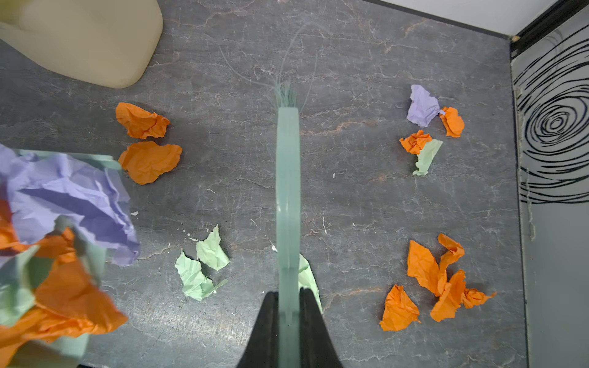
Give the depth of the point at (346,285) relative to the camera.
Approximately 31.6cm.
Estimate how far from the lens the point at (527,82) is.
Approximately 46.2cm.
How far does the point at (395,239) sit from the point at (215,308)?
Approximately 29.5cm.
